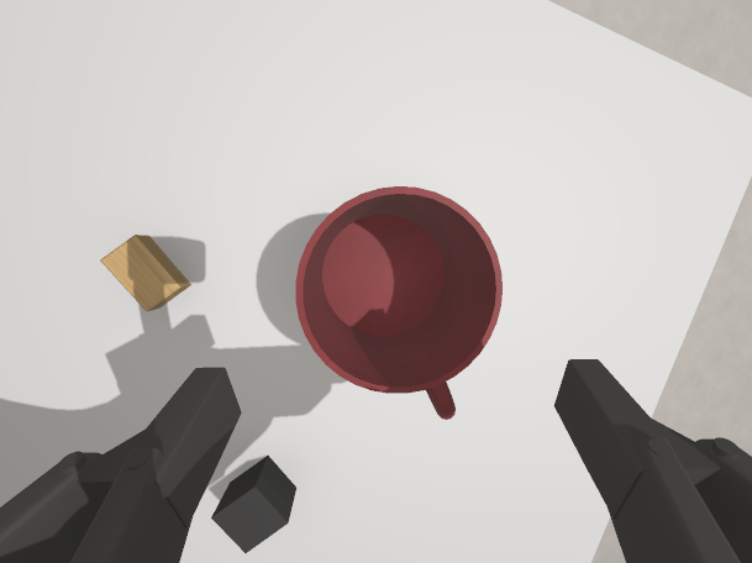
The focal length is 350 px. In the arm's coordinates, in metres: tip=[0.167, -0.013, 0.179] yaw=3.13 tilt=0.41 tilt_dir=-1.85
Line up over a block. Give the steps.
Block: at (256, 504)
Spot straight below the gripper: (374, 314)
Error right in the picture ≈ -0.080 m
Error up in the picture ≈ -0.112 m
Picture right, in the arm's axes = (cos(yaw), sin(yaw)) = (cos(3.13), sin(3.13)) = (-1.000, 0.012)
Picture up, in the arm's axes = (-sin(yaw), cos(yaw)) = (-0.012, -1.000)
Move = error right × picture right + error up × picture up = -0.080 × (-1.000, 0.012) + (-0.112) × (-0.012, -1.000) = (0.081, 0.111) m
Goal = tip + move = (0.167, -0.013) + (0.081, 0.111) = (0.248, 0.098) m
Length of the move = √(0.081² + 0.111²) = 0.137 m
Already lined up (within 0.02 m)? 0.137 ≥ 0.02, so no
